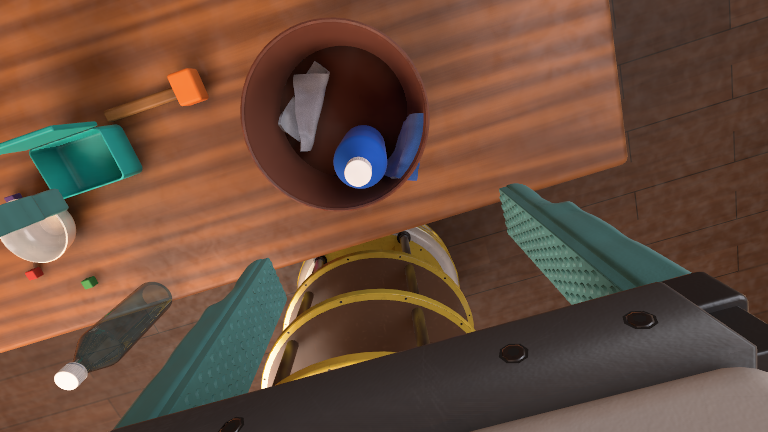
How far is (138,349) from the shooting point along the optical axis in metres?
1.69

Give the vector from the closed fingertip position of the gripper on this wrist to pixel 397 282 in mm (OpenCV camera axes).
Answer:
(37, 176, 937)

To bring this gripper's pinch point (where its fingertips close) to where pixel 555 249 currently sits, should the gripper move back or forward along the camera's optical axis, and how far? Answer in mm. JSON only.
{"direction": "back", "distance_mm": 61}

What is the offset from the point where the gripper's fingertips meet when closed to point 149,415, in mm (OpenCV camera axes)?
(-60, 35, -89)

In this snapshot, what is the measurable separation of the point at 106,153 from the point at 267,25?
0.37 metres

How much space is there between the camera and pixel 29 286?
77.7 cm

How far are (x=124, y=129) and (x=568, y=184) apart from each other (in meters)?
1.42

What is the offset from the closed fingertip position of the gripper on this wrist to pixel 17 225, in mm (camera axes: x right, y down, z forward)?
(-333, -6, 168)

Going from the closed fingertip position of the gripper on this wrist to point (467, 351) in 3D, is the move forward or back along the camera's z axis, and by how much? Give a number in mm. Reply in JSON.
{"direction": "back", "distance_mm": 117}

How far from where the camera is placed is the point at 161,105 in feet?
2.21

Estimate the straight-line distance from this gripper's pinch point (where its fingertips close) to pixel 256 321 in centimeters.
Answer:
6.7

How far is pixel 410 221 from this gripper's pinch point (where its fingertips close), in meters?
0.57

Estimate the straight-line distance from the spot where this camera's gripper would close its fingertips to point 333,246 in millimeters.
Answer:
588

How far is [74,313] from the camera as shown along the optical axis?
0.80m

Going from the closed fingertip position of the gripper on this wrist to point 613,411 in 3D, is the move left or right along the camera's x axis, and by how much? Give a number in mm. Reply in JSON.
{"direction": "right", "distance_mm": 27}

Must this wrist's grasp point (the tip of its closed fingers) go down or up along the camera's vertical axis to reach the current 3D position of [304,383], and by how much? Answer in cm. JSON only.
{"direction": "down", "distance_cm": 1.7}

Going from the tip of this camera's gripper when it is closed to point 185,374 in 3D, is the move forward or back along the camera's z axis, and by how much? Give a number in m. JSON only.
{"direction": "back", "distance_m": 0.074}

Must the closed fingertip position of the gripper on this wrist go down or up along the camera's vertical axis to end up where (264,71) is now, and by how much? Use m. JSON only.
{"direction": "up", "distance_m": 0.217}

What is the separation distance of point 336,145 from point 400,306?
1.307 ft

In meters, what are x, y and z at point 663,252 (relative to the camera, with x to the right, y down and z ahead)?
(1.138, 0.149, 1.595)
